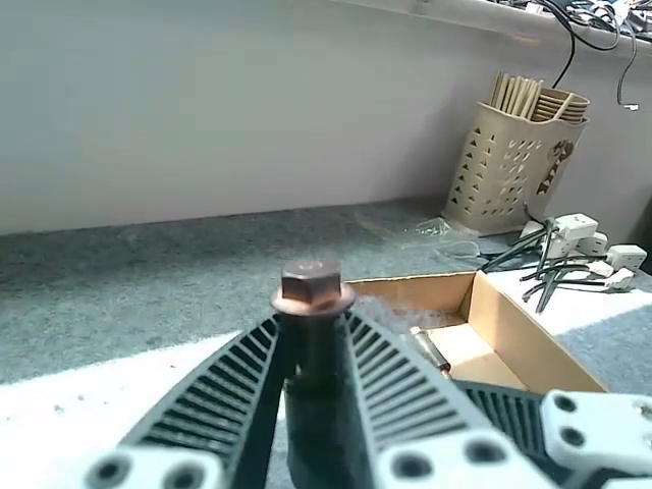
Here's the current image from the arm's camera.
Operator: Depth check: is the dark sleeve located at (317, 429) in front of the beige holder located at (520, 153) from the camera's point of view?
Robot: yes
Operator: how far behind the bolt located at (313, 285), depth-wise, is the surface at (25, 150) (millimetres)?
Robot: The surface at (25, 150) is 282 mm farther back.
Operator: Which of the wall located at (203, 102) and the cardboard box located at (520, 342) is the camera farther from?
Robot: The wall is further away.
